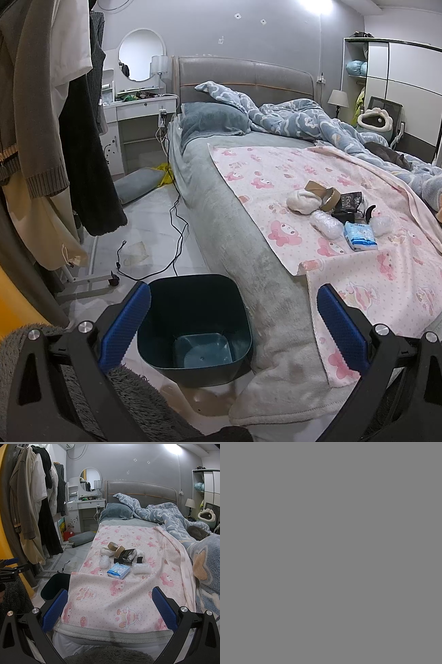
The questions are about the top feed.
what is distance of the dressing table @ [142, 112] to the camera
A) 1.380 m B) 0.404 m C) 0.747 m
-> A)
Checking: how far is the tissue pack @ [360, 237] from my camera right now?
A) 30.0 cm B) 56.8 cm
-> A)
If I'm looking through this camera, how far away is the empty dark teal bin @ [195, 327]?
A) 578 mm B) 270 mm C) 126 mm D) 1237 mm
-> A)
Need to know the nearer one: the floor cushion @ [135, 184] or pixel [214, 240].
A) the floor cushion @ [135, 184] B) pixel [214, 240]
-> B)
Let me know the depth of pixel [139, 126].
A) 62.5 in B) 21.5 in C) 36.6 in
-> A)
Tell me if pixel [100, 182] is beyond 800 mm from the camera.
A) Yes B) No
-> B)
